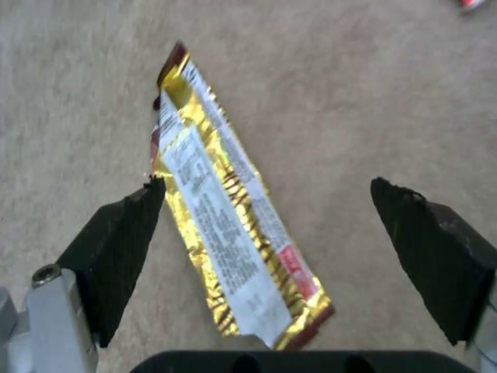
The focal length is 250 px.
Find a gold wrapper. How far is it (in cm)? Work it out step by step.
Location: (233, 217)
Edge pixels: (178, 229), (263, 181)
Apparent size = √((263 - 178)² + (229 - 181)²) = 98 px
Real size ≈ 7.4 cm
Distance from the camera = focal length · real size / apparent size = 250 · 7.4 / 98 = 18.9 cm
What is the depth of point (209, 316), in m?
0.196
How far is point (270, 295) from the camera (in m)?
0.185
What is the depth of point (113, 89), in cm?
23.7
